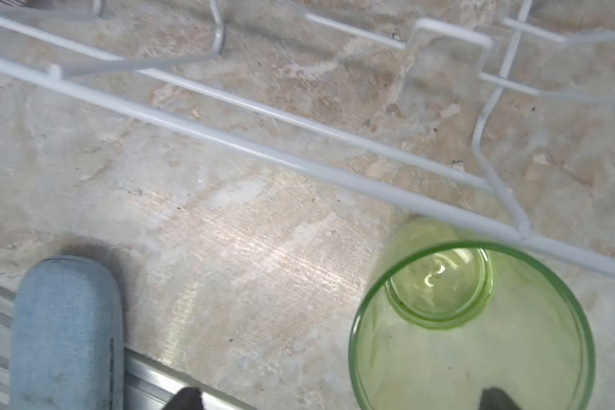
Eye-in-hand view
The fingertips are 135 millimeters off the work surface.
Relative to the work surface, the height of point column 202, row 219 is 0 millimeters.
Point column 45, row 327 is 33 millimeters above the work surface.
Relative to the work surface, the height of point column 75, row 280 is 25 millimeters.
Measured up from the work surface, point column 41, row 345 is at 34 millimeters.
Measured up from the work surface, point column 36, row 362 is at 34 millimeters.
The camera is 220 millimeters above the work surface.
